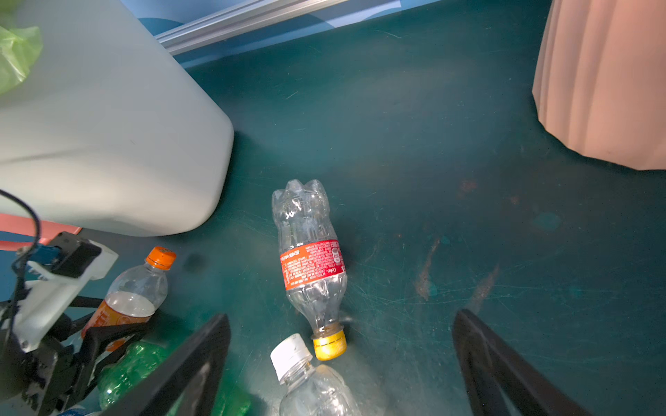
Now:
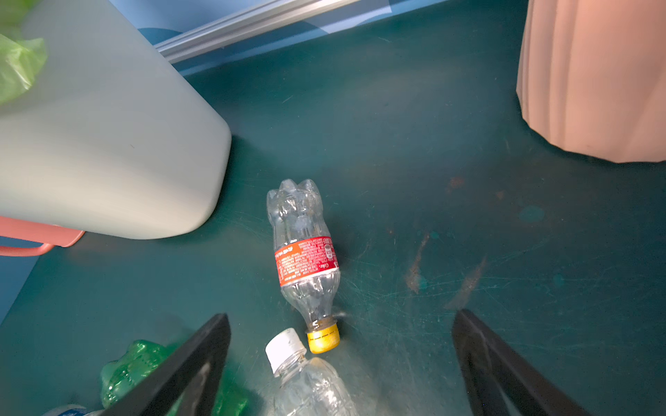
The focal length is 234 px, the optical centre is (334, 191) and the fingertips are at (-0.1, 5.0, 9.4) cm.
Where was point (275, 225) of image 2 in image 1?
[281, 226]
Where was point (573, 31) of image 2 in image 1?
[608, 32]
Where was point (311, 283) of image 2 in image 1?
[318, 288]
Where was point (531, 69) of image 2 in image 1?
[553, 71]
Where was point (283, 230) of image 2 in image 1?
[290, 232]
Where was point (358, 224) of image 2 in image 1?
[366, 226]
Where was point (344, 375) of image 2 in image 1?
[350, 382]
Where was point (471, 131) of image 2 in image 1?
[484, 133]
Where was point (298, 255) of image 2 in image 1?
[305, 259]
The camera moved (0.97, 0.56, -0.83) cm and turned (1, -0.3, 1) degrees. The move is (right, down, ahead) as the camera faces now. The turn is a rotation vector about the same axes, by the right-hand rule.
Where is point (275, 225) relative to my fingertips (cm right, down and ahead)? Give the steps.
Same point in image 1: (281, 226)
Lens distortion: small
Corrected for the turn = (281, 226) rotated by (-1, 0.3, -1) degrees = (283, 231)
Disparity in x = 283 − 275 = 8 px, too small to triangulate
Depth by eye ≈ 24.6 cm
Right of the camera ≈ -6.2 cm
Down from the camera ≈ 3.3 cm
From the fingertips = (right, down, depth) − fingertips = (-6.2, 3.3, 24.6) − (-0.1, 5.0, 9.4) = (-6.1, -1.7, 15.2) cm
If I closed now, would that point be between the fingertips? no
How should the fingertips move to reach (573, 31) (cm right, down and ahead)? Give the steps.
Same point in image 1: (608, 32)
Lens distortion: small
Corrected for the turn = (608, 32) rotated by (-1, 0.3, -1) degrees = (605, 32)
Disparity in x = 605 − 573 = 32 px
Pixels from centre = 605 − 334 = 271 px
Depth = (focal length × move right − pixels from centre × move ahead) / disparity = (234 × 0.97 − 271 × (-0.83)) / 32 = (226.98 − (-224.93)) / 32 = 451.91 / 32 = 14.1 cm
Right of the camera ≈ 14.5 cm
Down from the camera ≈ -9.1 cm
From the fingertips = (right, down, depth) − fingertips = (14.5, -9.1, 14.1) − (-0.1, 5.0, 9.4) = (14.6, -14.1, 4.7) cm
If I closed now, would that point be between the fingertips? no
